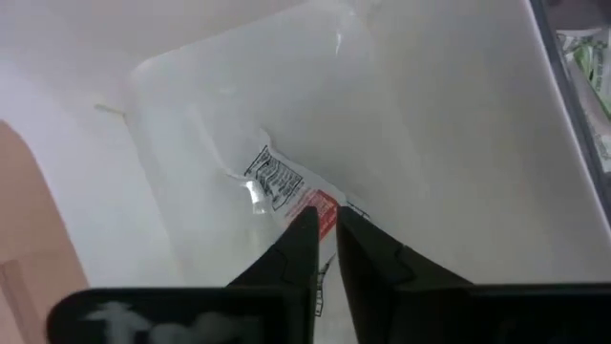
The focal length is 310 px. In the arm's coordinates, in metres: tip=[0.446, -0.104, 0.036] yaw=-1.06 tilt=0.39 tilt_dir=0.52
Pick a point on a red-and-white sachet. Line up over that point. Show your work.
Red-and-white sachet: pixel (285, 191)
Spot straight below the gripper: (326, 213)
Offset right in the picture ≈ -0.020 m
Offset up in the picture ≈ 0.010 m
Picture right, in the arm's axes = (cos(yaw), sin(yaw)) = (cos(-1.06), sin(-1.06)) = (0.489, -0.872)
Picture up, in the arm's axes = (-sin(yaw), cos(yaw)) = (0.872, 0.489)
Move = offset right × picture right + offset up × picture up = -0.020 × (0.489, -0.872) + 0.010 × (0.872, 0.489) = (-0.001, 0.022) m
Target = tip + move = (0.446, -0.104) + (-0.001, 0.022) = (0.445, -0.082) m
Length of the move = √((-0.001)² + 0.022²) = 0.022 m
Already lined up (within 0.02 m)? 0.022 ≥ 0.02, so no
